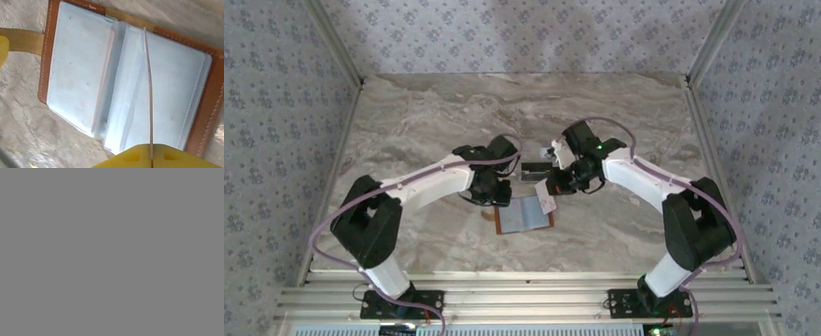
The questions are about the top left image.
Question: Out of the open card holder at x=218, y=93 and the spot at x=50, y=90, which one is the farther away?
Answer: spot at x=50, y=90

Question: I'm trying to tell which is farther from the camera, the spot at x=108, y=46 or the spot at x=201, y=134.
Answer: spot at x=108, y=46

Question: Please tell me the depth of the spot at x=184, y=91 as seen from the camera. (in mm) Leave out the unit.
Answer: 154

Question: Camera-to-spot at x=101, y=46 range? (in mm) Leave out the unit.
Answer: 187

Question: If I'm looking through this camera, how far away is the spot at x=203, y=75? (in mm) Leave out the unit.
Answer: 144

Question: From the camera's point of view, is the spot at x=32, y=95 more than 100 millimeters away?
Answer: yes

